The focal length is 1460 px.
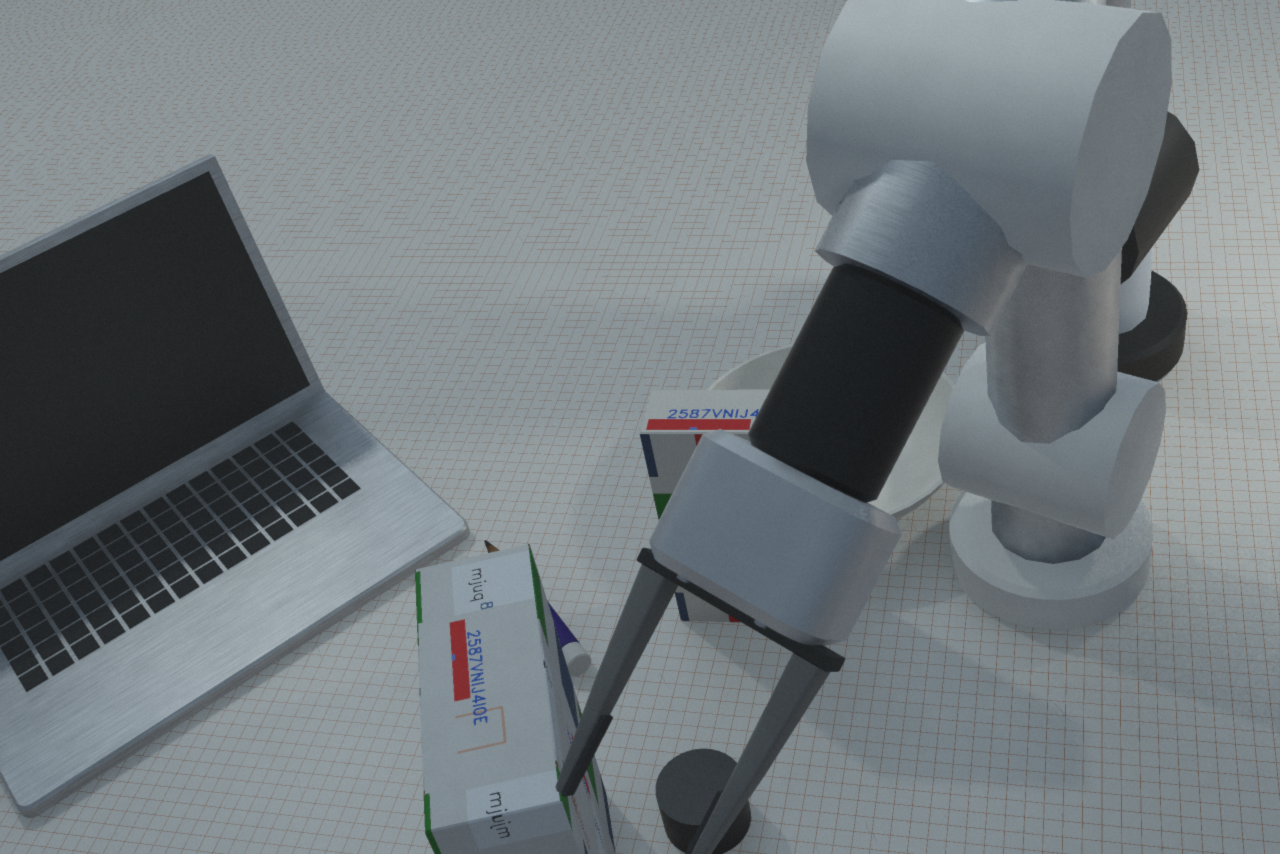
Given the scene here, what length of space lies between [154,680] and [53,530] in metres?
0.19

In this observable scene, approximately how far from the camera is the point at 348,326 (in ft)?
4.13

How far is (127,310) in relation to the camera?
1069 millimetres

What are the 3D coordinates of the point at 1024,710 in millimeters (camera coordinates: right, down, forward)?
(224, 165, 851)

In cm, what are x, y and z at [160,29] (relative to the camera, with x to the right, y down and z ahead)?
(-59.2, -49.1, 180.7)

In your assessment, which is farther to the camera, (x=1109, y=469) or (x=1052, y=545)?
(x=1052, y=545)

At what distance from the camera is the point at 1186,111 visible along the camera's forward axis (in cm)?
129.4

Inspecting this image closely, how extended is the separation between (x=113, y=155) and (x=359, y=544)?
75.3cm

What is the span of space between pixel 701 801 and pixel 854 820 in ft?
0.29

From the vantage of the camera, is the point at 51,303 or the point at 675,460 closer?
the point at 675,460

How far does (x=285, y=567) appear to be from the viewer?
3.372 feet

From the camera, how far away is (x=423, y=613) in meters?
0.69

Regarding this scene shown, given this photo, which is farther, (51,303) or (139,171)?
(139,171)

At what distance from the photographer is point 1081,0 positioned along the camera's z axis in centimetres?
51.9

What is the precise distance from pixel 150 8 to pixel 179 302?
36.75 inches

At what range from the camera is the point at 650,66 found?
1.52 m

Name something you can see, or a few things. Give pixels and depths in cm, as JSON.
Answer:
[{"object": "laptop", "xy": [170, 483], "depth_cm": 111.9}, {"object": "cap", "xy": [693, 796], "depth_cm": 80.7}]

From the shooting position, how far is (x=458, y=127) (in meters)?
1.49
